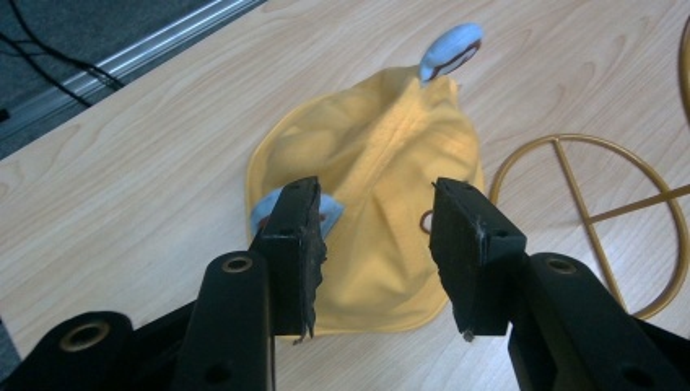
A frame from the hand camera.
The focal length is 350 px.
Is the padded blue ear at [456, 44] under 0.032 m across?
yes

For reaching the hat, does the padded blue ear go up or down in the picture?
down

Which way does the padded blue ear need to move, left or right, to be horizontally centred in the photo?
left

